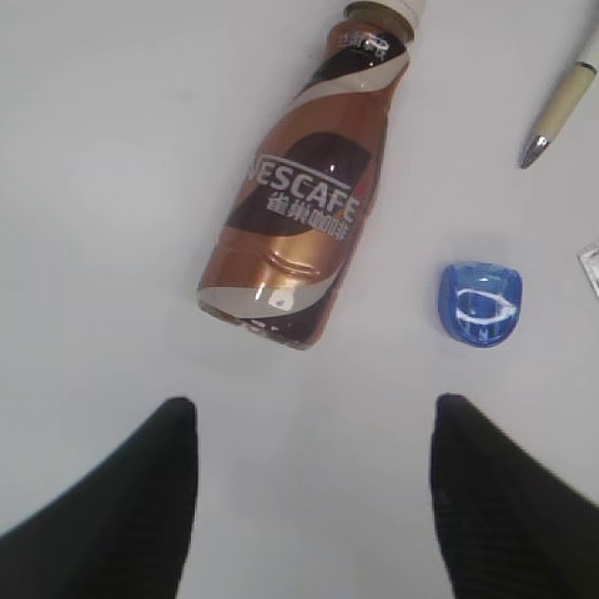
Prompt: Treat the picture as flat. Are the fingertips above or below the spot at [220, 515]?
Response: In the picture, the fingertips are above the spot at [220, 515].

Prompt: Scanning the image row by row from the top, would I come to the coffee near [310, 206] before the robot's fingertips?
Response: Yes.

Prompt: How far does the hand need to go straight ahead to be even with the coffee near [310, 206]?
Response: Looks like 13.6cm.

